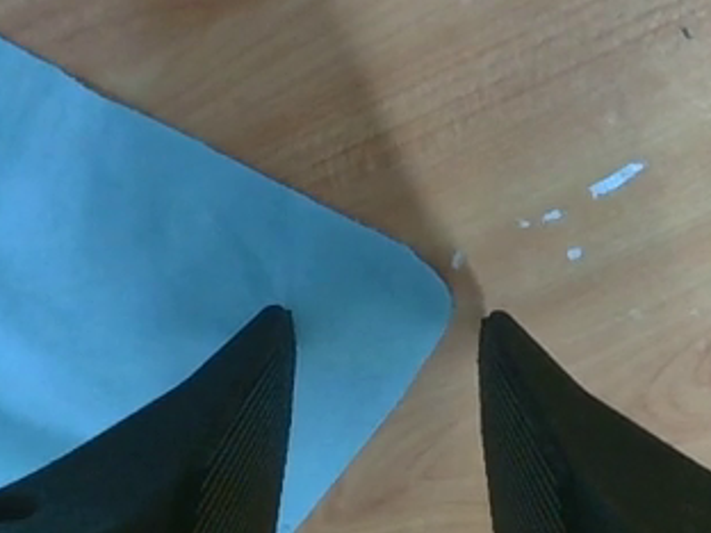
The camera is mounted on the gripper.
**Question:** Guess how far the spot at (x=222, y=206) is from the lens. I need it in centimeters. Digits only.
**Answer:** 14.3

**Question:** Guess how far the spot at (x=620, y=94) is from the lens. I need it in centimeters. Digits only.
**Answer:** 13.8

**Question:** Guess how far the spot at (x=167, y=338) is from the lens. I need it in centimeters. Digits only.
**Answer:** 15.3

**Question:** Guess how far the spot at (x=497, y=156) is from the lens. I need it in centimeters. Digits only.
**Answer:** 14.2

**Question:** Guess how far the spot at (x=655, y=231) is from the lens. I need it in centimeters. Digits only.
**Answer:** 14.9

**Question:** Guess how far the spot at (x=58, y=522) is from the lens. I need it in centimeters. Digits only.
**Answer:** 7.3

